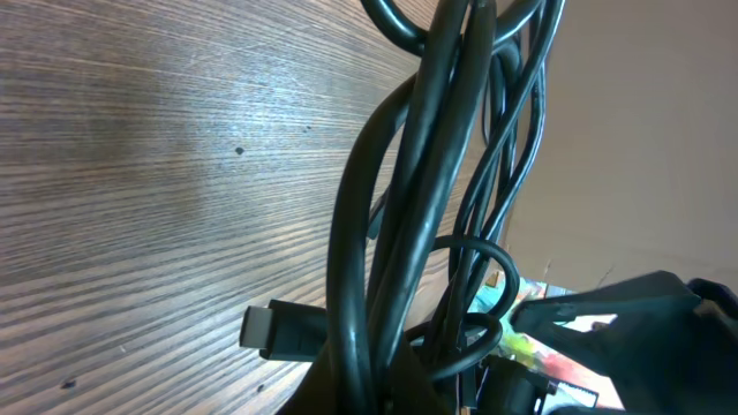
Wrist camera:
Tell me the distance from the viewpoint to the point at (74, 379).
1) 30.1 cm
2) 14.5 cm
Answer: 2)
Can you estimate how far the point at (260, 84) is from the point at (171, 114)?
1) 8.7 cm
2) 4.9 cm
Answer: 2)
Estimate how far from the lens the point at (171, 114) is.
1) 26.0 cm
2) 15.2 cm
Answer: 2)
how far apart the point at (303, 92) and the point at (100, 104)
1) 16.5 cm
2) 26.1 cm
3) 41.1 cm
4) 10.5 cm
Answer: 4)
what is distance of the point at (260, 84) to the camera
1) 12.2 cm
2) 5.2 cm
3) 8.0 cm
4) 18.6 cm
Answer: 4)
